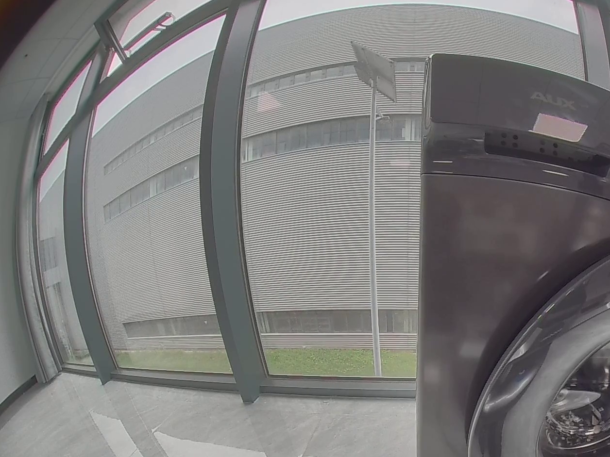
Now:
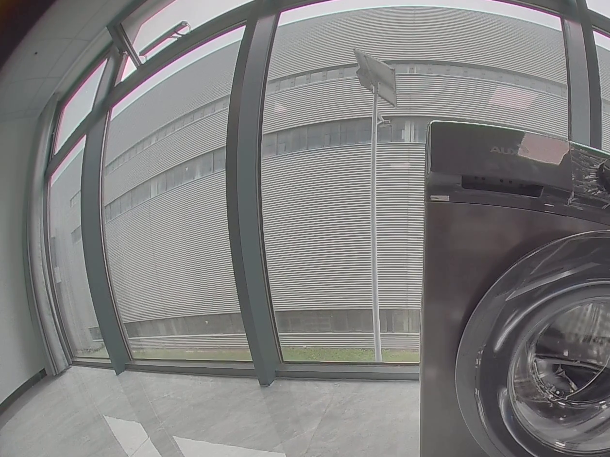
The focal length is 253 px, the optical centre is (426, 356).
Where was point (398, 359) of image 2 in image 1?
[394, 374]
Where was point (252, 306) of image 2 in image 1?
[231, 317]
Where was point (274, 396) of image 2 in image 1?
[258, 415]
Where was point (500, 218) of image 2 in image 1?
[547, 207]
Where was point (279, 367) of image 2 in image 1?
[263, 382]
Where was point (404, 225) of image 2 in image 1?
[404, 224]
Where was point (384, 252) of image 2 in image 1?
[383, 253]
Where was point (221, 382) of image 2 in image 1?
[204, 397]
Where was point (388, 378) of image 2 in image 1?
[384, 395]
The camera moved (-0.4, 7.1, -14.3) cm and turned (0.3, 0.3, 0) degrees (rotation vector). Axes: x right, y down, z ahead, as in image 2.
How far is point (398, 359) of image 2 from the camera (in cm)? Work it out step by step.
Same point in image 1: (394, 374)
Lens distortion: small
With the camera's turn undone = (394, 374) rotated by (-0.3, -0.3, 0) degrees = (393, 375)
Disparity in y = 375 - 359 = 16 px
Pixels from centre = 375 - 356 = 19 px
Depth = (focal length · move down - pixels from centre · move ahead) / disparity = (253 · 7.1 - 19 · (-14.3)) / 16 = (1796.3 - (-271.7)) / 16 = 2068 / 16 = 129.2 cm
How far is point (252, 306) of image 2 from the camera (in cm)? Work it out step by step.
Same point in image 1: (231, 317)
Lens distortion: too large to triangulate
Estimated depth ≈ 101.4 cm
